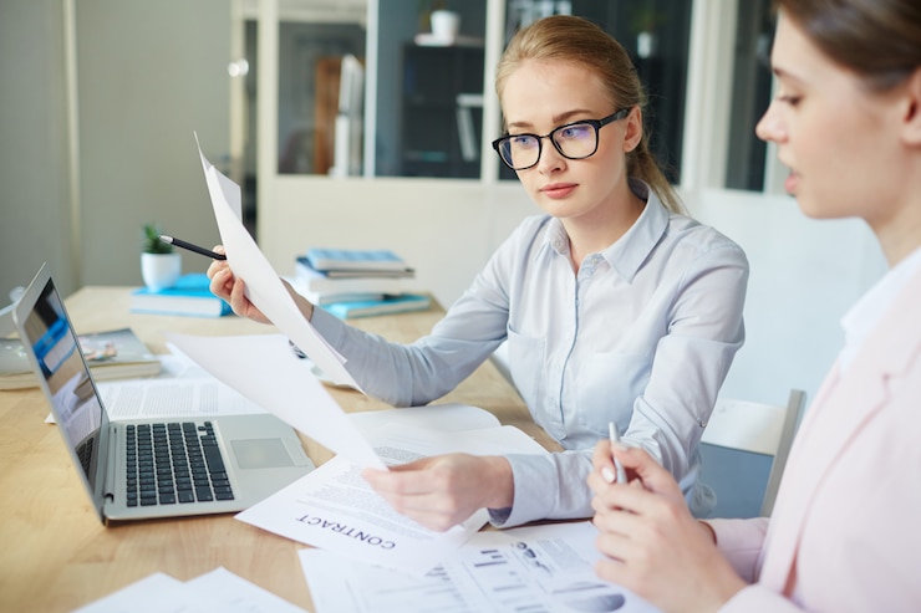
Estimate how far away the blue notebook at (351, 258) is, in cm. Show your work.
Edges: (307, 259), (404, 260)
True size ≈ 26.4 cm
Apparent size = √((404 − 307)² + (260 − 259)²) = 97 px
Focal length ≈ 860 px
Distance = focal length × true size / apparent size = 860 × 26.4 / 97 = 234.1 cm
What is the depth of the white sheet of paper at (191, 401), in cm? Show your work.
Edges: (108, 415), (265, 410)
True size ≈ 25.2 cm
Apparent size = √((265 − 108)² + (415 − 410)²) = 157 px
Distance = focal length × true size / apparent size = 860 × 25.2 / 157 = 138.0 cm
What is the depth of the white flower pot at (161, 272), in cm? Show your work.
Edges: (141, 272), (181, 272)
True size ≈ 10.7 cm
Apparent size = 181 − 141 = 40 px
Distance = focal length × true size / apparent size = 860 × 10.7 / 40 = 230.1 cm
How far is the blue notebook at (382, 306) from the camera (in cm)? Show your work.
Edges: (324, 310), (431, 298)
True size ≈ 28.8 cm
Apparent size = √((431 − 324)² + (310 − 298)²) = 108 px
Distance = focal length × true size / apparent size = 860 × 28.8 / 108 = 229.3 cm
